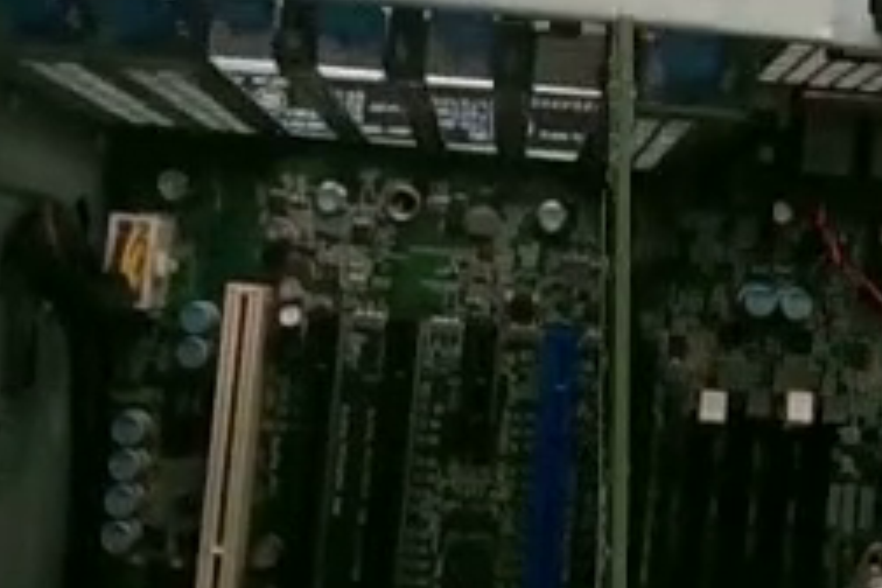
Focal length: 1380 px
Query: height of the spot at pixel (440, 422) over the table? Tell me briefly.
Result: The spot at pixel (440, 422) is 0 millimeters above the table.
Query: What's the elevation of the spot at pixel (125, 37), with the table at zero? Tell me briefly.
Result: Measured up from the table, the spot at pixel (125, 37) is at 116 millimeters.
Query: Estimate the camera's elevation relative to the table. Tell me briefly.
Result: The camera is 367 millimeters above the table.
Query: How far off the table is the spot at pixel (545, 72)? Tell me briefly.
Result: The spot at pixel (545, 72) is 114 millimeters above the table.
